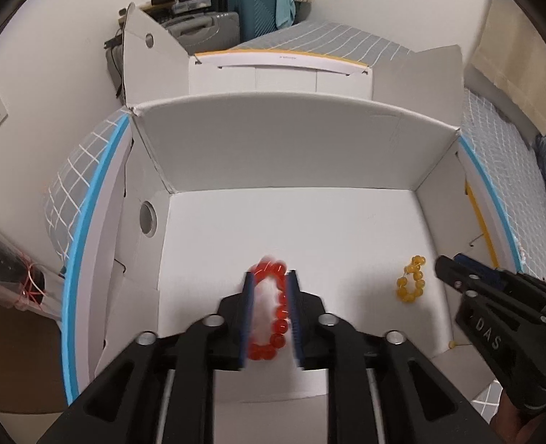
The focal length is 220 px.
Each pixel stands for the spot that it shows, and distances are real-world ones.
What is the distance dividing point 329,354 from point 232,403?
0.511 ft

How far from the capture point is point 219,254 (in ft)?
0.691

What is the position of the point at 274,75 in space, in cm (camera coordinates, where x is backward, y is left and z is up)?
(-32.6, -0.3, 25.6)

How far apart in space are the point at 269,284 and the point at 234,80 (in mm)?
333

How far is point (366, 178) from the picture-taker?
0.798 ft

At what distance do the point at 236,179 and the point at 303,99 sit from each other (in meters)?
0.111

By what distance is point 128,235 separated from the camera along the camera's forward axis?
14.5 cm

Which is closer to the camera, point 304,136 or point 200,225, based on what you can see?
point 304,136

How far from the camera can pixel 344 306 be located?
193 mm

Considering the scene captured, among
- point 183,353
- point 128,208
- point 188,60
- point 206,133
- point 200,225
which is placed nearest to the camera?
point 183,353

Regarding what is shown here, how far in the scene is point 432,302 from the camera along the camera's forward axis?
195mm

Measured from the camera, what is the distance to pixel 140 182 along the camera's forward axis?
0.166m

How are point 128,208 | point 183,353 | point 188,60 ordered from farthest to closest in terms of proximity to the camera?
point 188,60, point 128,208, point 183,353

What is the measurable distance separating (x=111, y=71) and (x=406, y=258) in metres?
0.926

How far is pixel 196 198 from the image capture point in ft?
0.781

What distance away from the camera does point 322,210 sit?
9.47 inches

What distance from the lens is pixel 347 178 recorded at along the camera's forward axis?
0.242m

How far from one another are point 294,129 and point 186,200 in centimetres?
14.1

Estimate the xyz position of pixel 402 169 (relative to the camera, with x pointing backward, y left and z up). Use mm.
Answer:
(-228, -155, 64)

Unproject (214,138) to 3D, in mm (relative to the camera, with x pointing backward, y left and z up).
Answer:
(-180, 51, 73)

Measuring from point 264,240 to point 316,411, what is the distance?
179 mm

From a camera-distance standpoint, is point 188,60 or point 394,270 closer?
point 394,270

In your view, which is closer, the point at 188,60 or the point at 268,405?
the point at 268,405
